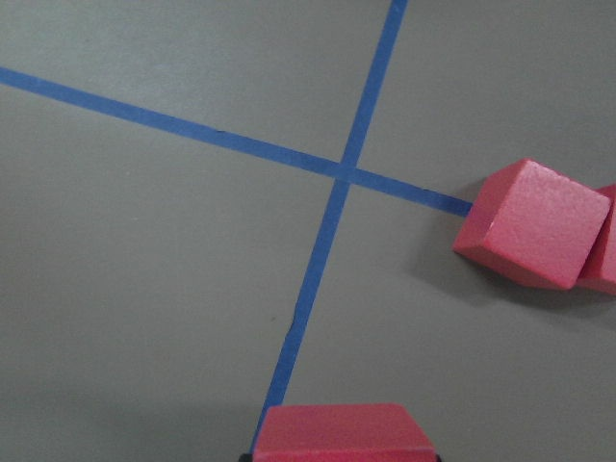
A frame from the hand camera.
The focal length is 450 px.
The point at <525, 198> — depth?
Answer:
~0.224 m.
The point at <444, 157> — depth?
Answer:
~0.274 m.
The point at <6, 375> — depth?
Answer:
~0.266 m.
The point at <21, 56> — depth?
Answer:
~0.283 m.
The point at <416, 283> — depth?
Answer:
~0.268 m.
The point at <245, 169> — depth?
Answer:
~0.275 m.
